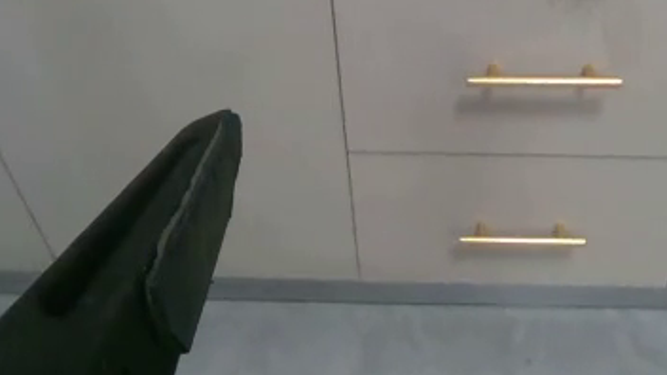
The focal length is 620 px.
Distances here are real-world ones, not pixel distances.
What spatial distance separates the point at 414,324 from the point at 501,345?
125mm

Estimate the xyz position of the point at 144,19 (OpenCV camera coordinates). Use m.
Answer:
(-0.182, -0.166, 0.636)

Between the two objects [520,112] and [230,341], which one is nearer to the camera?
[520,112]

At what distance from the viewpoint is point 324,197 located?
76.8cm

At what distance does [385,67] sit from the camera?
636 millimetres

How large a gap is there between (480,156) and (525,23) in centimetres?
17.4

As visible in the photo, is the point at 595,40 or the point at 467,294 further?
the point at 467,294

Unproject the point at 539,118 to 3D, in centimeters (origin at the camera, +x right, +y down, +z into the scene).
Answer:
(22.7, -7.6, 65.4)

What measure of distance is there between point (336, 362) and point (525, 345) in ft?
0.858

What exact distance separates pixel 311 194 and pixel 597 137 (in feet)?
1.128

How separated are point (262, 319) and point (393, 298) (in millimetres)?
190

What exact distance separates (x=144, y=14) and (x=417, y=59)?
0.271 meters

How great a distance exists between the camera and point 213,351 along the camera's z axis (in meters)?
0.907

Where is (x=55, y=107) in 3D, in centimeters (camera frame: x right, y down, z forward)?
(-30.0, -9.0, 73.2)

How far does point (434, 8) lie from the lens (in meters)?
0.585

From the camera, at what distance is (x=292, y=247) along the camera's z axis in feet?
2.739

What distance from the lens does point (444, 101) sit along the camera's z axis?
0.656 meters

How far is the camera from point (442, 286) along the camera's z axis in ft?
2.898

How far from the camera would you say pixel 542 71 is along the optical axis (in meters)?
0.616

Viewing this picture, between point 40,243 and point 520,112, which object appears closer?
point 520,112

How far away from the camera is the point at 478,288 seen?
2.902ft
